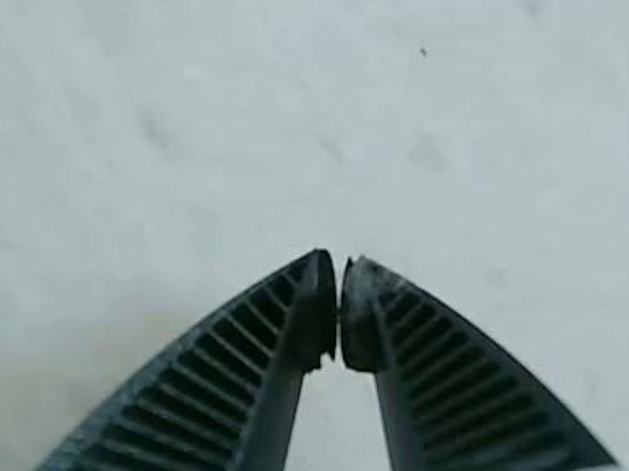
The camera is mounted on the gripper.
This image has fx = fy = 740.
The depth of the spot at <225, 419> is 9.8 cm.
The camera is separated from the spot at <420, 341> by 11.0 cm.
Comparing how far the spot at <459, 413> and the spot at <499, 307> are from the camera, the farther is the spot at <499, 307>.
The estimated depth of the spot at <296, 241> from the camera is 17.7 cm.
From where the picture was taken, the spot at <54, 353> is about 16.6 cm away.
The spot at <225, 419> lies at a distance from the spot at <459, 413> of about 3.0 cm.
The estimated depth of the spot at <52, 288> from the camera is 16.9 cm.
